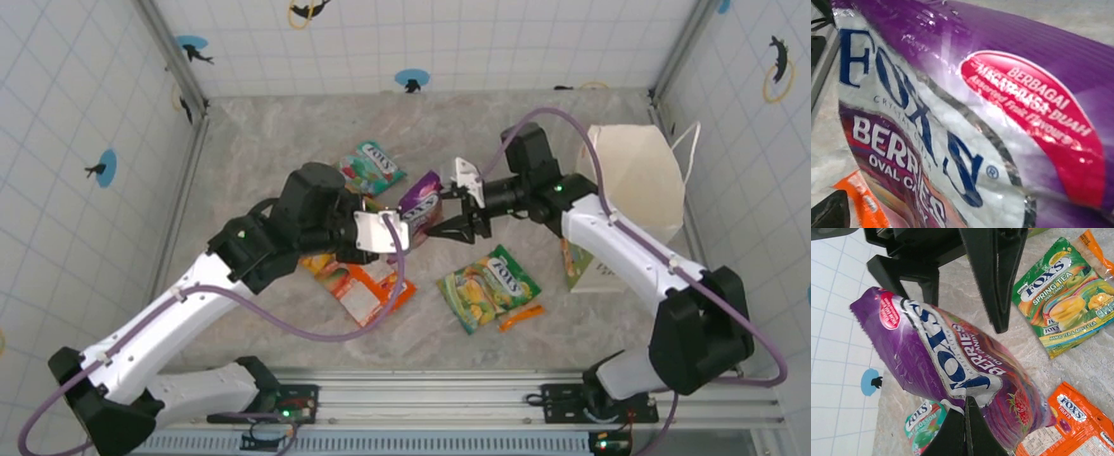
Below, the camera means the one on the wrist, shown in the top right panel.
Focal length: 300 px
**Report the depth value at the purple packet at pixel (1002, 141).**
2.2 in

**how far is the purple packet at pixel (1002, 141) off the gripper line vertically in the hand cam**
up by 1.6 in

